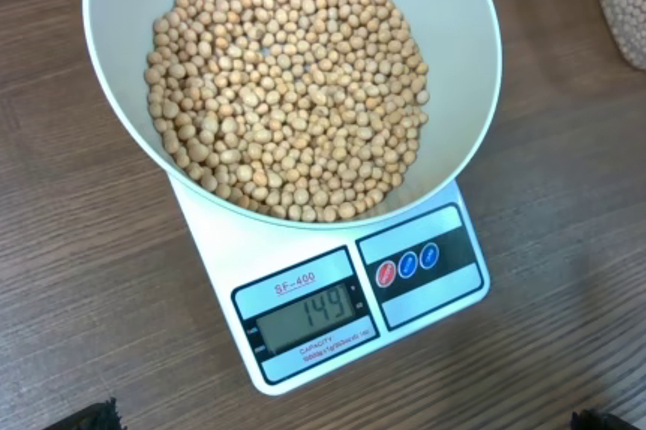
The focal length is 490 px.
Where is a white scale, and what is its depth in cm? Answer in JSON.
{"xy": [325, 292], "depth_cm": 26.7}
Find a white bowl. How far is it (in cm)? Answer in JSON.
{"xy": [453, 20], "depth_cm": 23.7}
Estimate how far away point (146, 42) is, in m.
0.218
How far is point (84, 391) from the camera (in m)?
0.248
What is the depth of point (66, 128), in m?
0.261
